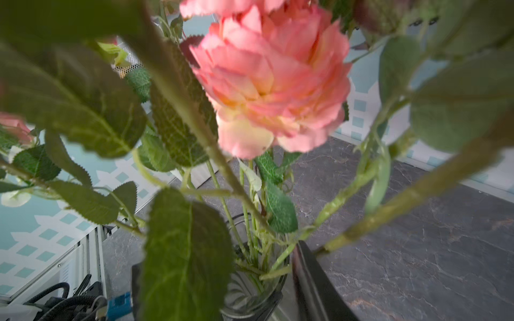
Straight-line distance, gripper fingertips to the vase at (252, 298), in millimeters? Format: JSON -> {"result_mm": 30}
